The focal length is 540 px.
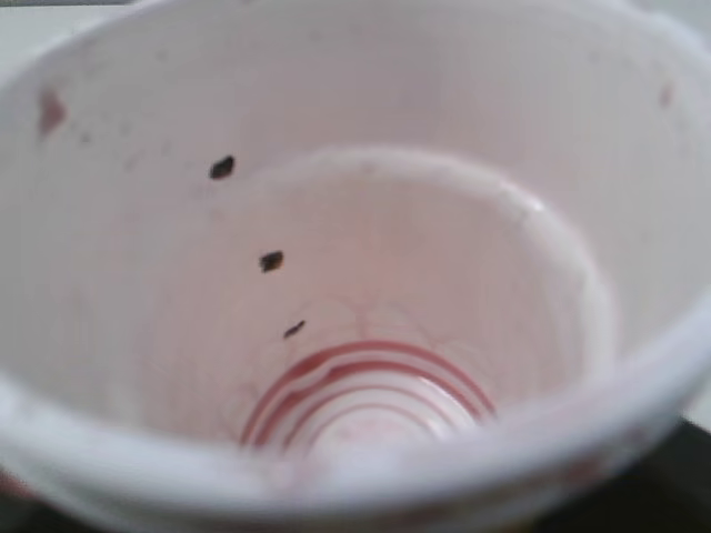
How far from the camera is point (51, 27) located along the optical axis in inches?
10.90

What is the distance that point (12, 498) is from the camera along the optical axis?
60 mm

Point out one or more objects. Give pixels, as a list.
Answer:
- cup (357, 278)

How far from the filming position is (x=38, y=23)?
0.923ft

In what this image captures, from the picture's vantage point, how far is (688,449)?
0.071 m

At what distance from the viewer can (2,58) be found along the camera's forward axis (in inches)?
10.01
